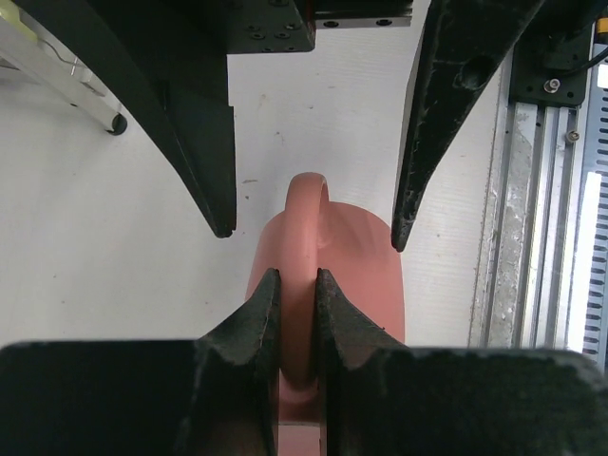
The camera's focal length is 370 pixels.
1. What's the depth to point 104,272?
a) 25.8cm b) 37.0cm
b
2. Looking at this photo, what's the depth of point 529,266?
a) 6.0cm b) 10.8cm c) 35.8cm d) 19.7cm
c
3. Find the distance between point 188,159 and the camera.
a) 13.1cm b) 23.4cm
a
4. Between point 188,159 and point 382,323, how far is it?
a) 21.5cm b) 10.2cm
b
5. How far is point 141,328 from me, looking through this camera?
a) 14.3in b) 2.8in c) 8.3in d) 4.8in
a
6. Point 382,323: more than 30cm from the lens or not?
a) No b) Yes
a
